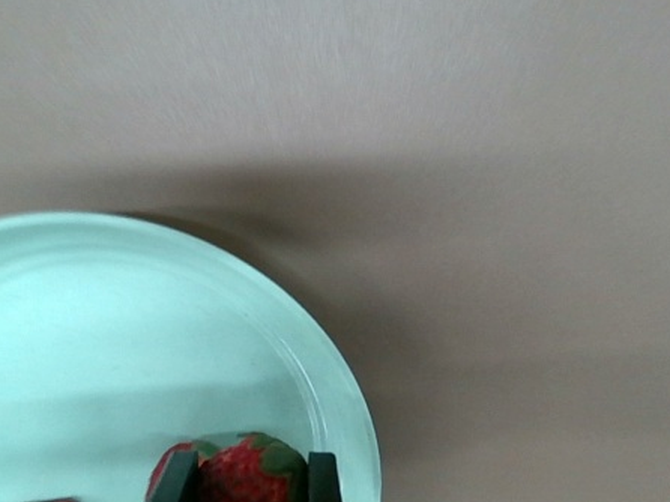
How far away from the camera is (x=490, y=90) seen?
195 mm

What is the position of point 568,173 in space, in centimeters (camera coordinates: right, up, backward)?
(7.8, 2.6, -20.4)

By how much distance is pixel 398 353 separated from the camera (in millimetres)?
213

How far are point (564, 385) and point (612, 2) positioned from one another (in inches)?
5.20

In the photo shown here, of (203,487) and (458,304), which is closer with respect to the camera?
(203,487)

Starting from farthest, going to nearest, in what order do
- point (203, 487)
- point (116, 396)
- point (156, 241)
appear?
point (116, 396)
point (156, 241)
point (203, 487)

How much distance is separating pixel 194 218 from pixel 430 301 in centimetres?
8.7

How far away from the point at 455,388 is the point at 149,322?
11.4 centimetres

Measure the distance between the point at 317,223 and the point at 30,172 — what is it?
0.320 feet

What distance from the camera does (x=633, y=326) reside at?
219mm

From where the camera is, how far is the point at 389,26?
187 mm

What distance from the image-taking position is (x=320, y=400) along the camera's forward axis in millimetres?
202

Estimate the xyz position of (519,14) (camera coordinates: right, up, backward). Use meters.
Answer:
(0.058, 0.075, -0.190)

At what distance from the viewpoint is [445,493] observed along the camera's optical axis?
22.9 cm

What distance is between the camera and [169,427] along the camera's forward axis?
20.6cm

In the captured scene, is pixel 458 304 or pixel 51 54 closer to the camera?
pixel 51 54

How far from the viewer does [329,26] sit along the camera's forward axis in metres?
0.18

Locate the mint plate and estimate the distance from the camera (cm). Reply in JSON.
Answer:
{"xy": [29, 352], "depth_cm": 19.5}
